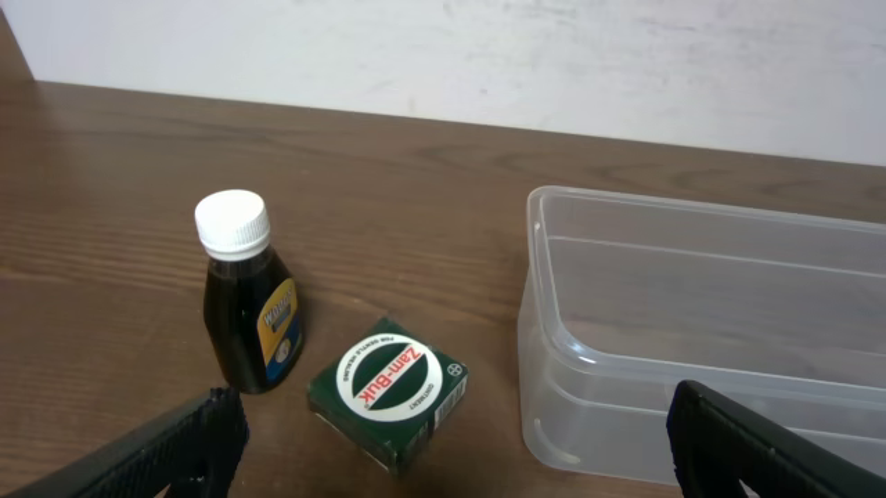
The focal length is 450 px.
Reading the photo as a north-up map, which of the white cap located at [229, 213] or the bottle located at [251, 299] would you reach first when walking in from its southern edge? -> the bottle
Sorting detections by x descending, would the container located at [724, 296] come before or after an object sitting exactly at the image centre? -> before
